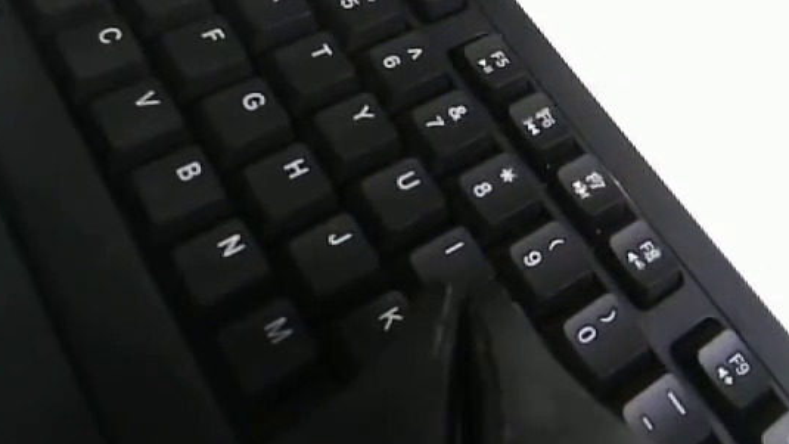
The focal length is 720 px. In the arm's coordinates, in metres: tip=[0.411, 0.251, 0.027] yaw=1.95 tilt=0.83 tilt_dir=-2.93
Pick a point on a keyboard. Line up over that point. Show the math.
Keyboard: at (297, 118)
Spot straight below the gripper: (437, 394)
Error right in the picture ≈ -0.032 m
Error up in the picture ≈ 0.058 m
Picture right, in the arm's axes = (cos(yaw), sin(yaw)) = (cos(1.95), sin(1.95)) = (-0.370, 0.929)
Picture up, in the arm's axes = (-sin(yaw), cos(yaw)) = (-0.929, -0.370)
Move = error right · picture right + error up · picture up = -0.032 · (-0.370, 0.929) + 0.058 · (-0.929, -0.370) = (-0.042, -0.051) m
Target = tip + move = (0.411, 0.251) + (-0.042, -0.051) = (0.369, 0.200) m
Distance to move = √((-0.042)² + (-0.051)²) = 0.066 m
Lined up before the move (within 0.02 m)? 0.066 ≥ 0.02, so no
